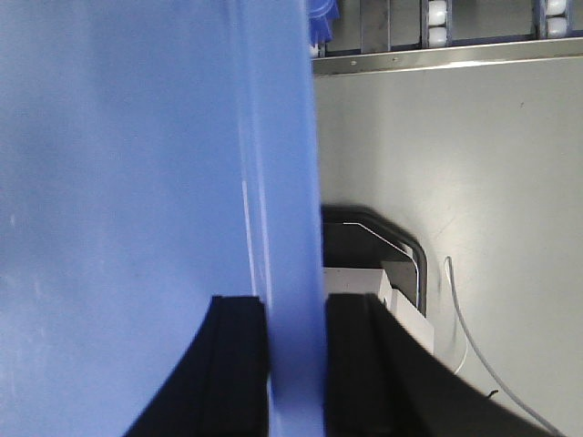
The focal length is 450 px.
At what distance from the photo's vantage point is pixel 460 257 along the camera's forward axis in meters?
1.023

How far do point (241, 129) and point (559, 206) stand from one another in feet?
3.369

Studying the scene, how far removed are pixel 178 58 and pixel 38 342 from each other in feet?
0.463

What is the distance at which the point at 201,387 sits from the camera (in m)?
0.080

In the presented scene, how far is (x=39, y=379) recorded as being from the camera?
0.680 feet

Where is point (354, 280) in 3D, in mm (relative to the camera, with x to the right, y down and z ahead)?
(125, 151, 882)

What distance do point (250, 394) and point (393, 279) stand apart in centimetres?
93.7

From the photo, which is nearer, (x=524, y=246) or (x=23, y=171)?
(x=23, y=171)

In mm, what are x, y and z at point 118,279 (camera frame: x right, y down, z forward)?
(-75, 33, 196)

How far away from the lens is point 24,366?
0.679 feet

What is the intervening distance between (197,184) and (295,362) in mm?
100

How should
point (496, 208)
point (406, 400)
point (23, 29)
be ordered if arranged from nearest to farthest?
point (406, 400) < point (23, 29) < point (496, 208)

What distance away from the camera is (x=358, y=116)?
1.048 meters

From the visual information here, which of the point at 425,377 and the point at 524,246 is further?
the point at 524,246

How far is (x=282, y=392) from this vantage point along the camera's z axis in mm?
105

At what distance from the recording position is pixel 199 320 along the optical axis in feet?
0.637

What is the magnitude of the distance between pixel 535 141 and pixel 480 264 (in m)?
0.291

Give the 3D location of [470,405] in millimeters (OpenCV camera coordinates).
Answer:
(27, 31, 70)

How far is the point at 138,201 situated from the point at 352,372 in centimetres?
13.5

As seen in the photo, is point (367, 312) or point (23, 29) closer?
point (367, 312)

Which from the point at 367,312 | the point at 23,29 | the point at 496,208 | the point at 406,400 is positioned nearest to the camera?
the point at 406,400

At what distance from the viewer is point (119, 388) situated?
0.207 metres

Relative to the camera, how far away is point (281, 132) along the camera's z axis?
0.109 m
